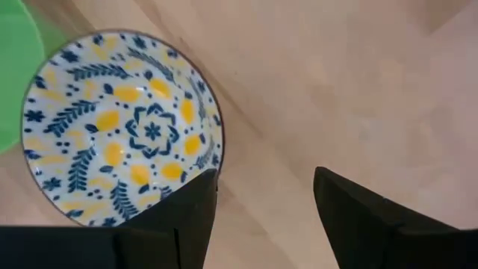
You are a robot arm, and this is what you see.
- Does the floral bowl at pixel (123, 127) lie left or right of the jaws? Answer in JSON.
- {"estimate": "left"}
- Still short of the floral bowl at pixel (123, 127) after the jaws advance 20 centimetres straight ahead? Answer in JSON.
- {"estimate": false}
